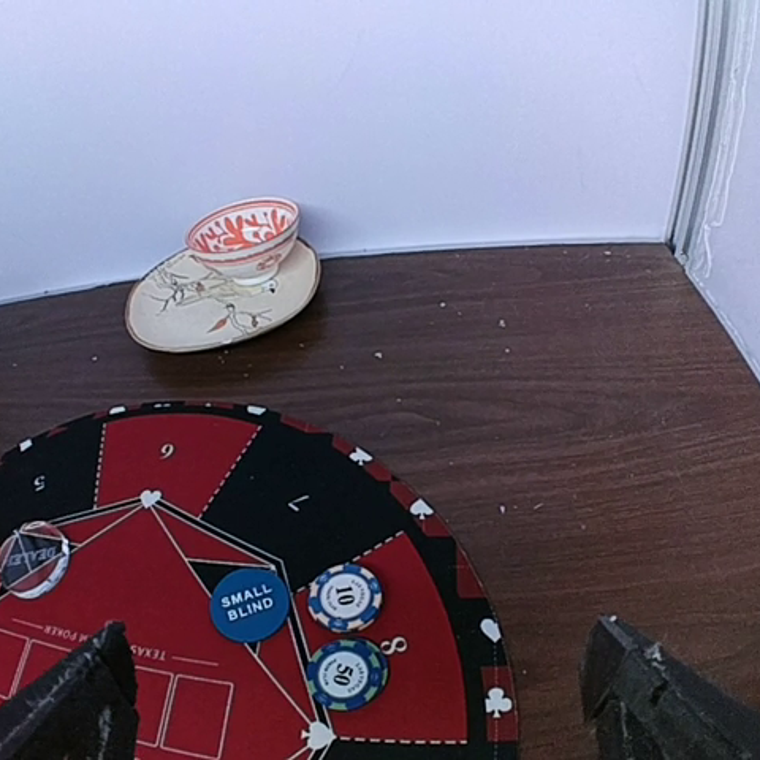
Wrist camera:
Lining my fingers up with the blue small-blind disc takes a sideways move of 6 centimeters to the left.
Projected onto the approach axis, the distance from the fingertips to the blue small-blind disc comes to 15 centimeters.
